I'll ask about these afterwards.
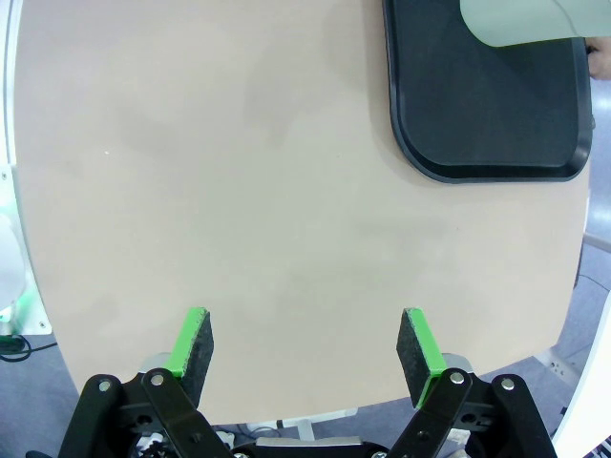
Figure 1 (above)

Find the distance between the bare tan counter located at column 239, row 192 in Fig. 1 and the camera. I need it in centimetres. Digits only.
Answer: 26.6
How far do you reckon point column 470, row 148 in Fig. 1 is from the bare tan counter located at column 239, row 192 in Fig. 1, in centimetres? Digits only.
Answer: 20.3
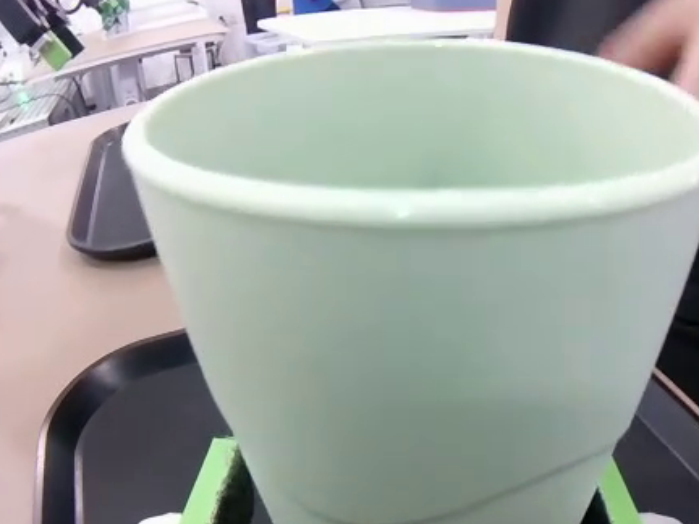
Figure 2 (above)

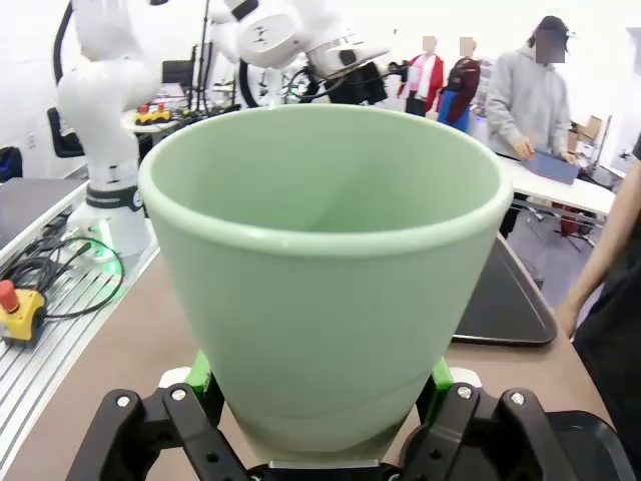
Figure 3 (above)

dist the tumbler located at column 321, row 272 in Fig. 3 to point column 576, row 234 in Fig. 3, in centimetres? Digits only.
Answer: 359.6
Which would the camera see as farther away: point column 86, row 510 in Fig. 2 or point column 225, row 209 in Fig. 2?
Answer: point column 86, row 510 in Fig. 2
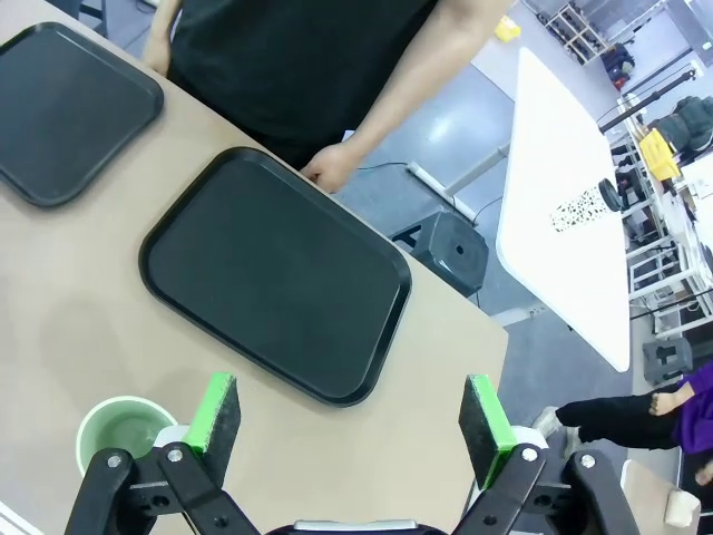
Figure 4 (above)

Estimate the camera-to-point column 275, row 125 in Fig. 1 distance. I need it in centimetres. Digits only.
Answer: 25.6
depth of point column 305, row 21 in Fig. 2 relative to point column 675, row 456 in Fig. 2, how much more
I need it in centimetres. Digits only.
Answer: 124.7
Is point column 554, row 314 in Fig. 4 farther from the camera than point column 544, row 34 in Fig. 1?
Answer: yes
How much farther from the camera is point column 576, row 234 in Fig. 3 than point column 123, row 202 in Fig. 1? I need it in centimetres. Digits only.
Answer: 251.6
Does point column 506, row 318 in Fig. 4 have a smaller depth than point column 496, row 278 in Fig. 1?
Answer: no
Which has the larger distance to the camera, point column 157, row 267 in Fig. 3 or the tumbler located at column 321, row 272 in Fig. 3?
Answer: point column 157, row 267 in Fig. 3
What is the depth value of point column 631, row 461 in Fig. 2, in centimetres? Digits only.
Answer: 20.4
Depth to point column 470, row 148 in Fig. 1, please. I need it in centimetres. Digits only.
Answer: 27.7
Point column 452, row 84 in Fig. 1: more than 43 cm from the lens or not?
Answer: no
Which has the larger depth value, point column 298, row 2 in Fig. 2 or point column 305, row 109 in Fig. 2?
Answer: point column 298, row 2 in Fig. 2
